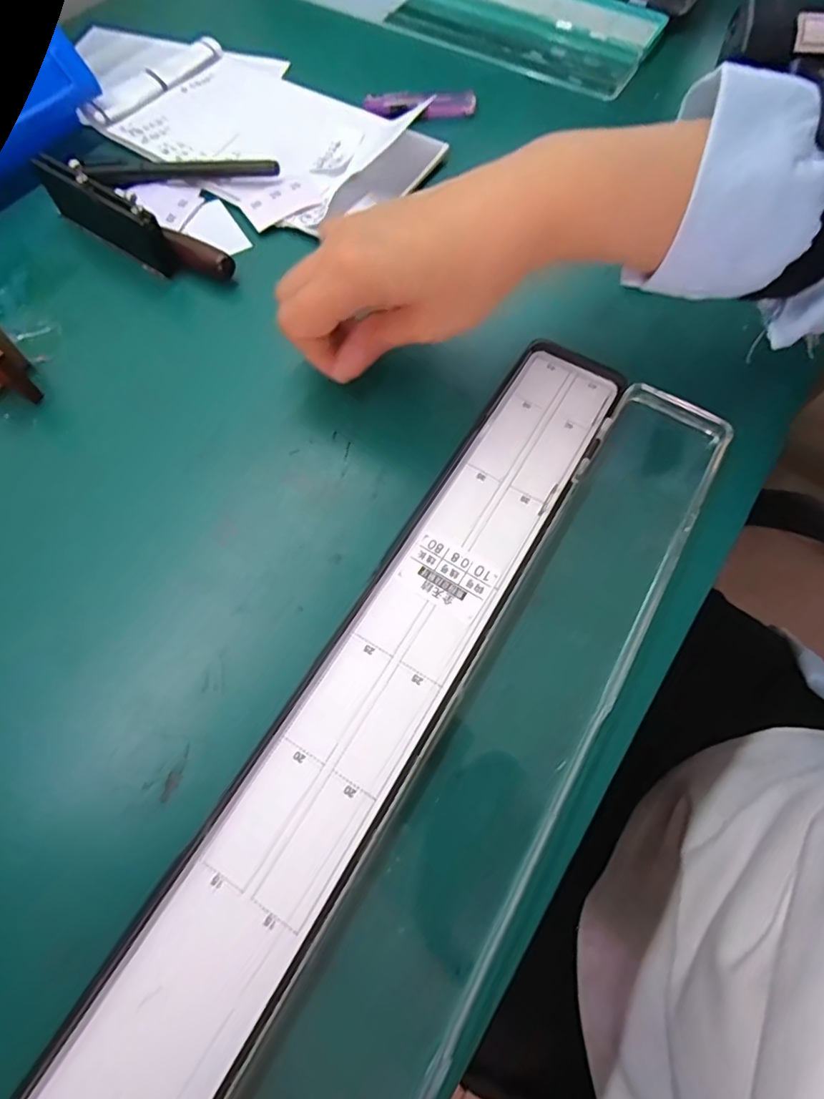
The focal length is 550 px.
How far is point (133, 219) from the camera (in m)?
0.298
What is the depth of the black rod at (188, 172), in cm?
34.4
